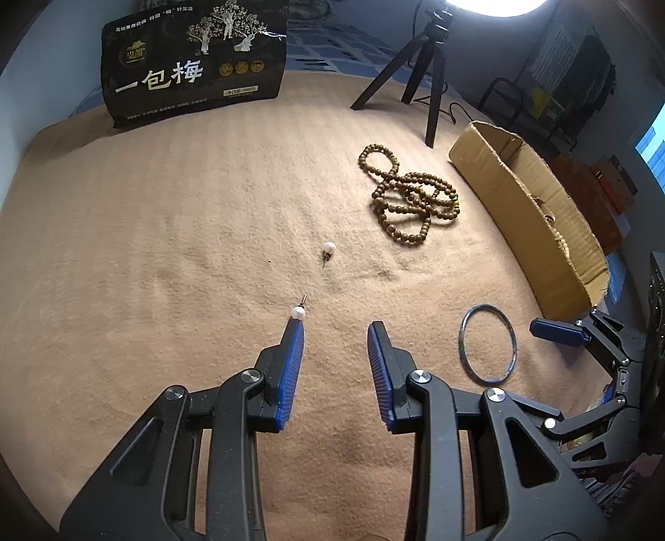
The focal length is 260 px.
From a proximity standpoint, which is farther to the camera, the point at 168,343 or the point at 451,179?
the point at 451,179

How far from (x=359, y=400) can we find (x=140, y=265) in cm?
17.5

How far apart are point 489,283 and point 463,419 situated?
181mm

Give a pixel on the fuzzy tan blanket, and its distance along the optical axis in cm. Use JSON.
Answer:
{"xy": [166, 249], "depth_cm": 15.8}

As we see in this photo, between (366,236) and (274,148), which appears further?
(274,148)

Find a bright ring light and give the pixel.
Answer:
(498,6)

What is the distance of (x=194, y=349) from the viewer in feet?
0.43

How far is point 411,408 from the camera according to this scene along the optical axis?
67mm

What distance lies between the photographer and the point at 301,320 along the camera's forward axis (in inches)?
6.19

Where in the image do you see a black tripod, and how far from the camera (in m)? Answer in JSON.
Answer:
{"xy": [423, 70], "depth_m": 0.294}

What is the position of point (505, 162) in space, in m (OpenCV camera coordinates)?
(0.293, -0.169, 0.339)

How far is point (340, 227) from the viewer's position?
0.20 meters

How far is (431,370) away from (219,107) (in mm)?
357

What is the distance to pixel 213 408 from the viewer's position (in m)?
0.07

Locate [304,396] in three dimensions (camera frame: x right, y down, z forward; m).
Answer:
(-0.017, 0.078, 0.134)

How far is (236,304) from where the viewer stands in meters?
0.15

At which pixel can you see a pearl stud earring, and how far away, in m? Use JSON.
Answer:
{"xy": [298, 311], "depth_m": 0.157}

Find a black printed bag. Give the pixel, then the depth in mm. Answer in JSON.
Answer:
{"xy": [195, 62], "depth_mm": 198}

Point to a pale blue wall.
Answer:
[45,62]

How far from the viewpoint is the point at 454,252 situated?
8.44 inches

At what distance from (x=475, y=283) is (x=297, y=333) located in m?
0.17

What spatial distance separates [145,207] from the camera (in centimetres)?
16.9

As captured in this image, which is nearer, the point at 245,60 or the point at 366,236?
the point at 366,236
